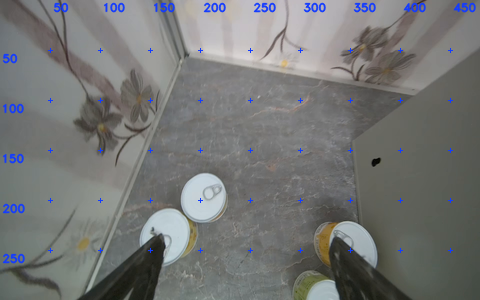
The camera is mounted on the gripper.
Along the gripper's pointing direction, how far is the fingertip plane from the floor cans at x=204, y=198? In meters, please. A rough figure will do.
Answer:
Looking down the gripper's axis, the fingertips are behind the floor cans at x=204, y=198 by 0.16 metres.
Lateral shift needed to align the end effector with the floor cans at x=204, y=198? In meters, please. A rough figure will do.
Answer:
Centering the tool tip on the floor cans at x=204, y=198 calls for a sideways translation of 0.07 metres left.
